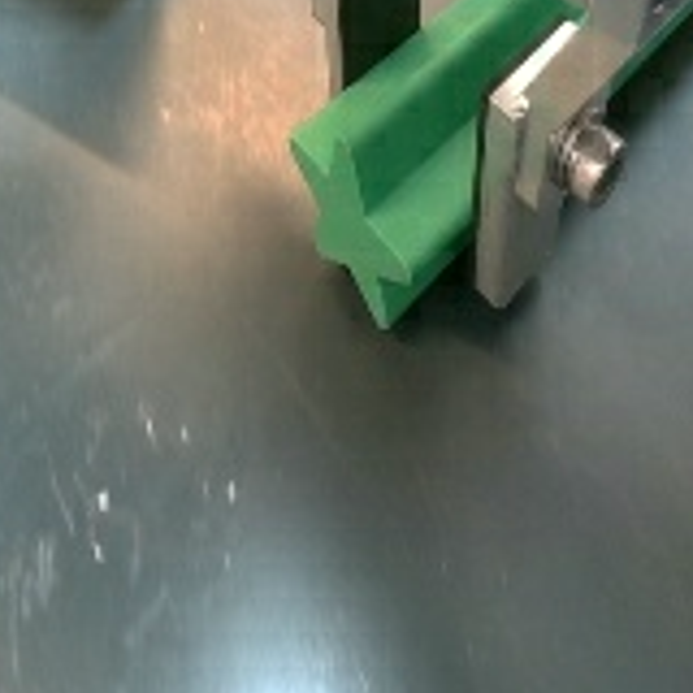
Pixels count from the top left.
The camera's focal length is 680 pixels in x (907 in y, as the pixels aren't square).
**Question:** Work out how far the surface at column 543, row 612 is from the camera's viewpoint. Reply in plain English.
**Answer:** Looks like 11.9 centimetres.

**Question:** Work out how far the surface at column 184, row 461 is from the camera's viewpoint. Reply in plain English.
**Answer:** Looks like 13.5 centimetres.

**Question:** Work out how far the surface at column 93, row 344 is from the camera's viewpoint. Reply in plain English.
**Answer:** Looks like 14.8 centimetres.

**Question:** Work out how far the surface at column 140, row 608 is from the camera's viewpoint. Reply in plain English.
**Answer:** Looks like 12.4 centimetres.

**Question:** Work out how far the surface at column 660, row 352 is from the camera's viewpoint. Reply in plain English.
**Answer:** Looks like 13.8 centimetres.

